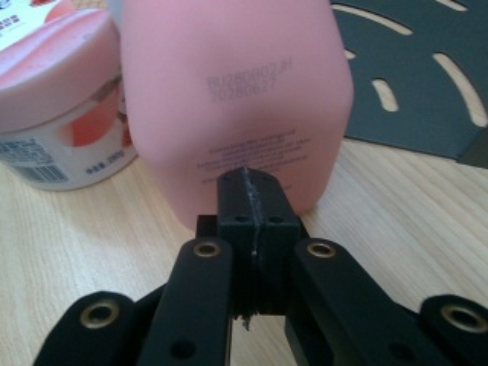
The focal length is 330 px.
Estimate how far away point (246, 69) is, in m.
0.097
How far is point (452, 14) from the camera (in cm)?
20.1
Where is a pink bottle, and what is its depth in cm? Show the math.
Position in the image: (240, 87)
Opposite edges: (128, 113), (348, 113)
Size in the image = 348 − 128 = 220 px
Actual size ≈ 6.9 cm
Distance = focal length × actual size ÷ size in the image = 330 × 6.9 ÷ 220 = 10.3 cm
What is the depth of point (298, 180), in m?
0.117
